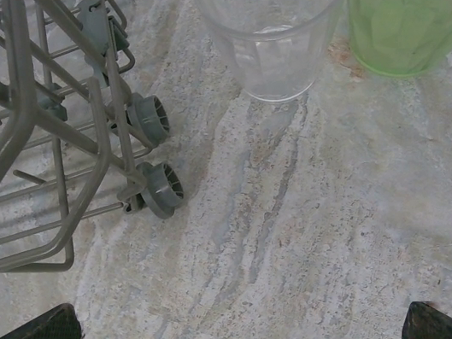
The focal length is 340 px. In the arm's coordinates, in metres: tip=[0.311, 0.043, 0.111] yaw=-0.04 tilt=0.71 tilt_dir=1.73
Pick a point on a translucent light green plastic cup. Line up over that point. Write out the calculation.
Translucent light green plastic cup: at (402, 32)
Where the gripper would land: (269, 300)
Gap right in the image ≈ 0.073 m
Gap up in the image ≈ 0.130 m
Image right, in the arm's axes = (cos(yaw), sin(yaw)) = (cos(-0.04), sin(-0.04)) = (0.999, -0.040)
Image up, in the arm's axes = (-sin(yaw), cos(yaw)) = (0.040, 0.999)
Move = gap right × image right + gap up × image up = 0.073 × (0.999, -0.040) + 0.130 × (0.040, 0.999) = (0.078, 0.127) m
Target = tip + move = (0.311, 0.043) + (0.078, 0.127) = (0.389, 0.170) m
Length of the move = √(0.078² + 0.127²) = 0.149 m
Lined up before the move (within 0.02 m)? 0.149 ≥ 0.02, so no
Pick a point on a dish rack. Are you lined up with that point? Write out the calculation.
Dish rack: at (13, 92)
Where the gripper would land: (269, 300)
Gap right in the image ≈ -0.053 m
Gap up in the image ≈ 0.058 m
Image right, in the arm's axes = (cos(yaw), sin(yaw)) = (cos(-0.04), sin(-0.04)) = (0.999, -0.040)
Image up, in the arm's axes = (-sin(yaw), cos(yaw)) = (0.040, 0.999)
Move = gap right × image right + gap up × image up = -0.053 × (0.999, -0.040) + 0.058 × (0.040, 0.999) = (-0.051, 0.060) m
Target = tip + move = (0.311, 0.043) + (-0.051, 0.060) = (0.260, 0.103) m
Length of the move = √((-0.051)² + 0.060²) = 0.079 m
Lined up (within 0.02 m)? 0.079 ≥ 0.02, so no
